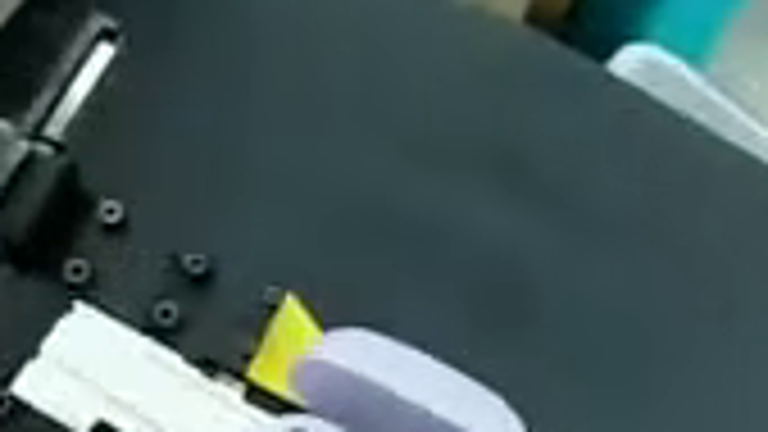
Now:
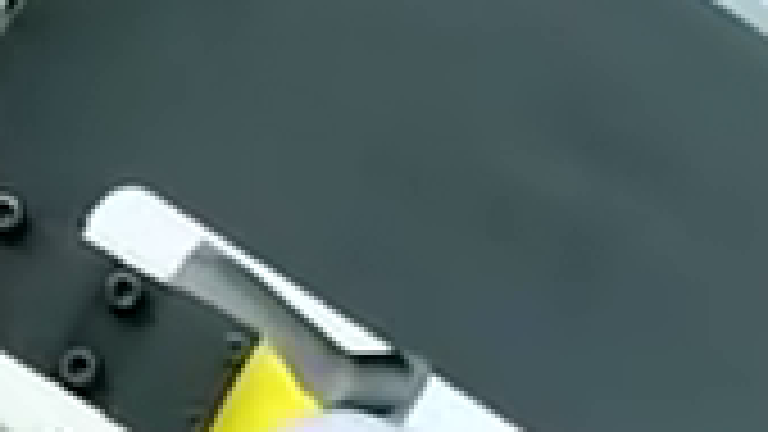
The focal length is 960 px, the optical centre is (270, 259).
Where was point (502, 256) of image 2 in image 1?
[443, 283]
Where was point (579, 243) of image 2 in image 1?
[505, 271]
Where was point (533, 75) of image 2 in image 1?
[464, 139]
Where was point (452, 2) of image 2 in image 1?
[395, 82]
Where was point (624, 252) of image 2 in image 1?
[543, 277]
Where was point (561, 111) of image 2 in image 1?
[487, 167]
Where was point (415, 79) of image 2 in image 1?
[368, 145]
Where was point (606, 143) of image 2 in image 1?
[525, 191]
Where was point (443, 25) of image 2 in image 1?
[389, 100]
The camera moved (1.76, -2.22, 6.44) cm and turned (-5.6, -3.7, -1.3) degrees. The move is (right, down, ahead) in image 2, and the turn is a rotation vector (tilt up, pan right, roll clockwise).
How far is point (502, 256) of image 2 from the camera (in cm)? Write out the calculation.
In image 1: (443, 283)
Lens distortion: small
With the camera's turn undone = (443, 283) rotated by (5.6, 3.7, 1.3) degrees = (509, 193)
Disparity in y = 193 − 256 = -63 px
Pixels from centre = 193 − 259 = -66 px
Depth = (focal length × move down − pixels from centre × move ahead) / disparity = (960 × (-2.22) − (-66) × 6.44) / (-63) = (-2131.2 − (-425.04)) / (-63) = -1706.16 / (-63) = 27.1 cm
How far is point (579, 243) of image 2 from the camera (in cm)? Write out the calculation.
In image 1: (505, 271)
Lens distortion: too large to triangulate
Depth by eye ≈ 27.9 cm
